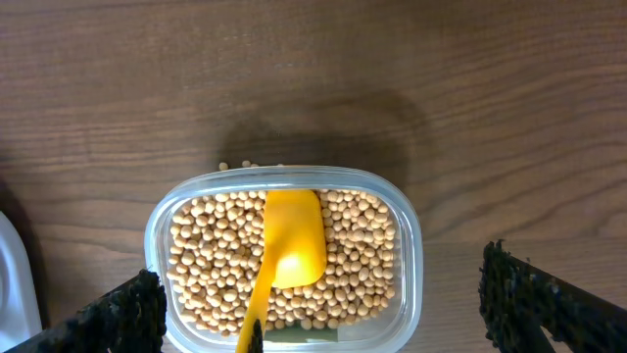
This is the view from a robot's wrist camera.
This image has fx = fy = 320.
Distance from the fingertips to the scoop at (295, 248): 8.8 centimetres.
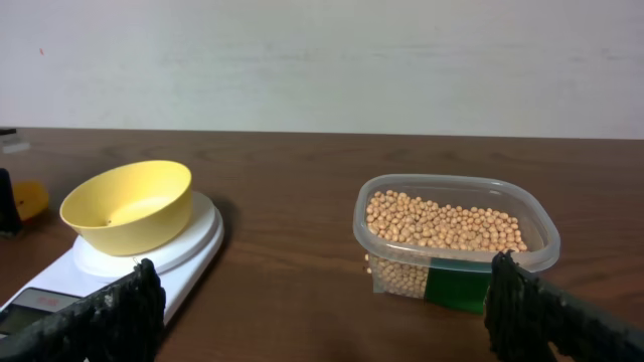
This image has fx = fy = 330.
Distance from the fingertips to the scale at (86, 269): 31.4 centimetres.
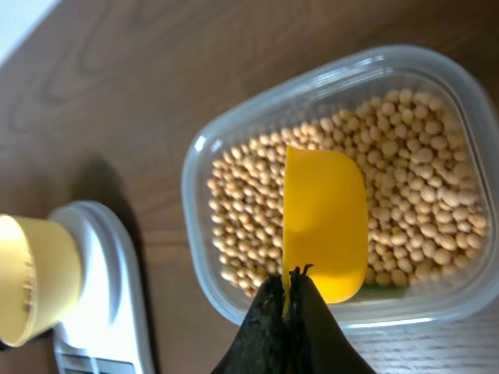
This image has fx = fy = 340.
Distance from the fingertips to the bowl at (357, 78): 11.0 centimetres.
